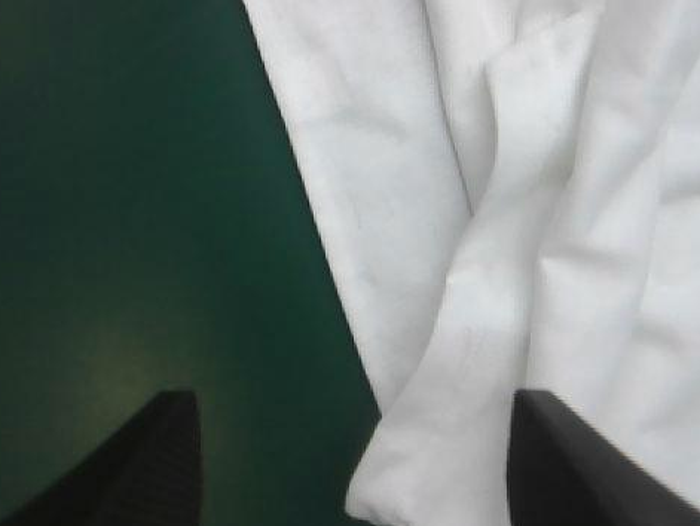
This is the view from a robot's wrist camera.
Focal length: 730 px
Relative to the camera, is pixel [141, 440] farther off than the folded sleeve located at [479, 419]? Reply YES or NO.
NO
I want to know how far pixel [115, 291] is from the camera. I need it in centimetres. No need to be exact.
Approximately 25 centimetres.
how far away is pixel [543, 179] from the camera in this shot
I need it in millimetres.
It's roughly 230 millimetres from the lens.
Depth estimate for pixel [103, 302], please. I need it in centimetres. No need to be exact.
The depth is 25 centimetres.
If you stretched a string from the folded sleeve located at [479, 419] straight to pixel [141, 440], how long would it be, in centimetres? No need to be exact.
About 16 centimetres, straight-line.
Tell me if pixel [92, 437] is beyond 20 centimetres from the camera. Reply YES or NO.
YES
